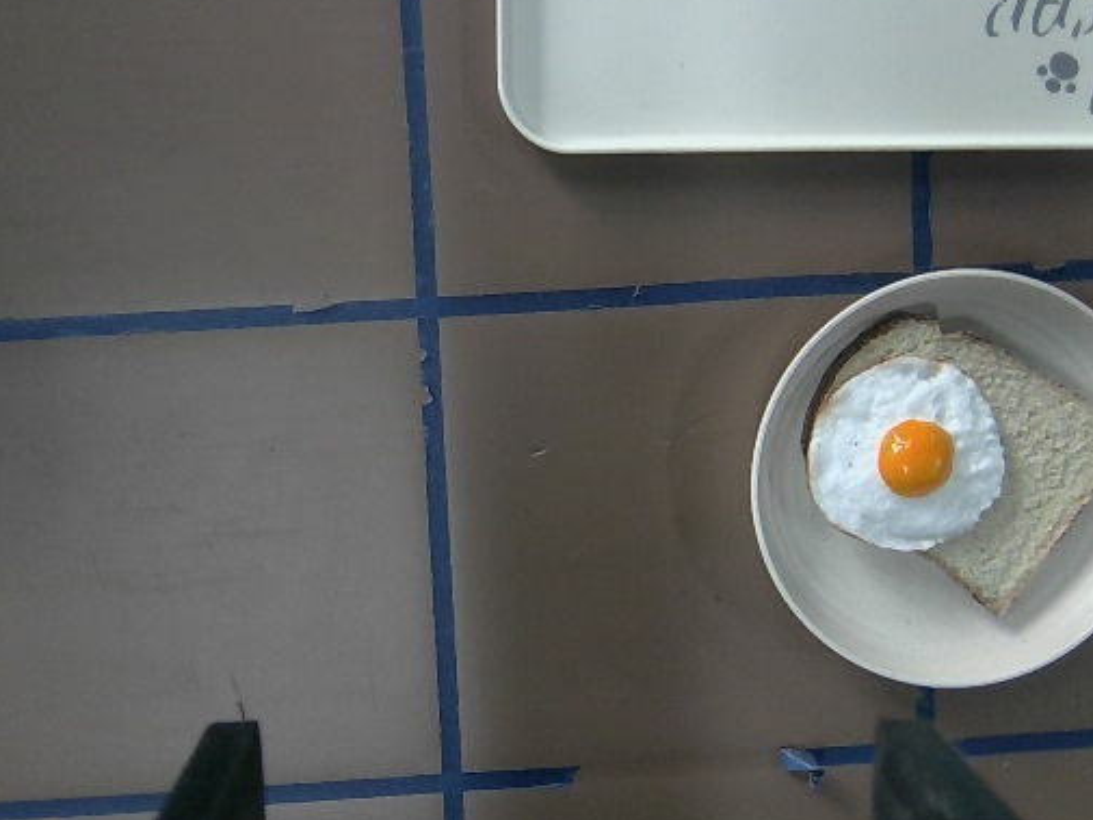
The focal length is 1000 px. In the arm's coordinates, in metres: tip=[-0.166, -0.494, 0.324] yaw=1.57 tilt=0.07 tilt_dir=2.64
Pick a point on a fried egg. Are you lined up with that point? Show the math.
Fried egg: pixel (905, 457)
Spot straight below the gripper: (489, 471)
Gap right in the image ≈ 0.188 m
Gap up in the image ≈ 0.007 m
Image right, in the arm's axes = (cos(yaw), sin(yaw)) = (cos(1.57), sin(1.57)) = (0.001, 1.000)
Image up, in the arm's axes = (-sin(yaw), cos(yaw)) = (-1.000, 0.001)
Move = gap right × image right + gap up × image up = 0.188 × (0.001, 1.000) + 0.007 × (-1.000, 0.001) = (-0.007, 0.188) m
Goal = tip + move = (-0.166, -0.494) + (-0.007, 0.188) = (-0.173, -0.306) m
Length of the move = √((-0.007)² + 0.188²) = 0.188 m
Lined up (within 0.02 m)? 0.188 ≥ 0.02, so no
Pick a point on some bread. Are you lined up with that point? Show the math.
Bread: pixel (1065, 446)
Spot straight below the gripper: (489, 471)
Gap right in the image ≈ 0.271 m
Gap up in the image ≈ 0.009 m
Image right, in the arm's axes = (cos(yaw), sin(yaw)) = (cos(1.57), sin(1.57)) = (0.001, 1.000)
Image up, in the arm's axes = (-sin(yaw), cos(yaw)) = (-1.000, 0.001)
Move = gap right × image right + gap up × image up = 0.271 × (0.001, 1.000) + 0.009 × (-1.000, 0.001) = (-0.009, 0.271) m
Goal = tip + move = (-0.166, -0.494) + (-0.009, 0.271) = (-0.175, -0.223) m
Length of the move = √((-0.009)² + 0.271²) = 0.271 m
Lined up (within 0.02 m)? 0.271 ≥ 0.02, so no
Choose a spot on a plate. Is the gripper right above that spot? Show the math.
Plate: pixel (888, 609)
Spot straight below the gripper: (489, 471)
Gap right in the image ≈ 0.194 m
Gap up in the image ≈ -0.072 m
Image right, in the arm's axes = (cos(yaw), sin(yaw)) = (cos(1.57), sin(1.57)) = (0.001, 1.000)
Image up, in the arm's axes = (-sin(yaw), cos(yaw)) = (-1.000, 0.001)
Move = gap right × image right + gap up × image up = 0.194 × (0.001, 1.000) + (-0.072) × (-1.000, 0.001) = (0.072, 0.194) m
Goal = tip + move = (-0.166, -0.494) + (0.072, 0.194) = (-0.094, -0.300) m
Length of the move = √(0.072² + 0.194²) = 0.207 m
Lined up (within 0.02 m)? 0.207 ≥ 0.02, so no
